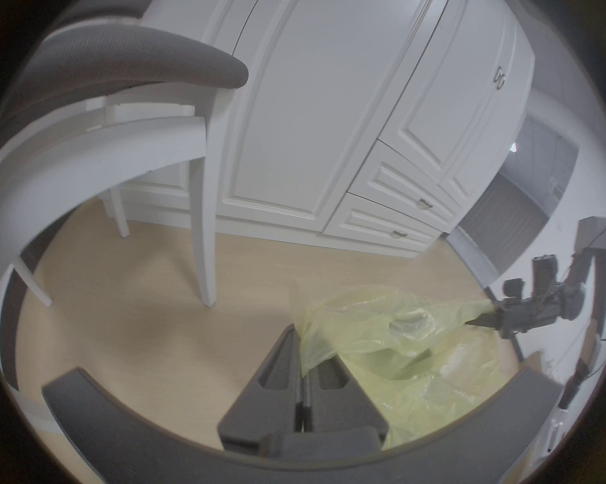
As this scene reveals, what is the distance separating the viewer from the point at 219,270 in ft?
1.408

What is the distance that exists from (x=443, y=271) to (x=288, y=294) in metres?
1.404

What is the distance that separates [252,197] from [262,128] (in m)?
0.191

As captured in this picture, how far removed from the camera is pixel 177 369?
8.67 inches

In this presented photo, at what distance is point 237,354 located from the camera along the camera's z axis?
0.977ft

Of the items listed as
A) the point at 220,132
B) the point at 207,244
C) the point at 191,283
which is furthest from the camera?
the point at 191,283

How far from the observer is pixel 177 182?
35.7 centimetres

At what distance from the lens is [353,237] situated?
66.4 cm

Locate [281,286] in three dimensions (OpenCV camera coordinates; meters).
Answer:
(-0.065, 0.132, 0.475)

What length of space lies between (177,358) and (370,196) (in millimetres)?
687

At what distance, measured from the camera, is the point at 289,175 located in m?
0.424

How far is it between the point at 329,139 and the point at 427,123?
1.098 ft

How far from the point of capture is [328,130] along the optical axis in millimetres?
352

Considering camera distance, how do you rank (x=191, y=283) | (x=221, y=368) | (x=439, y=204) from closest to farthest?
(x=221, y=368), (x=191, y=283), (x=439, y=204)

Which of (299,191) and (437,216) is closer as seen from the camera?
(299,191)

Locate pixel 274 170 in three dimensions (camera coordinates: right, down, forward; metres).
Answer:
(-0.075, -0.189, 0.406)

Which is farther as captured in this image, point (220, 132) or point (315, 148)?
point (315, 148)

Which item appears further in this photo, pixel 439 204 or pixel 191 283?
pixel 439 204

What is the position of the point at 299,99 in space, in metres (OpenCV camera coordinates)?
(-0.008, -0.316, 0.288)

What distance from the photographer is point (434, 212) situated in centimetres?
65.6

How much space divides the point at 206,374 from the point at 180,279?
0.240 meters

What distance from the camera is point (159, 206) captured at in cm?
39.1

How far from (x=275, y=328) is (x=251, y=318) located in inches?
2.58
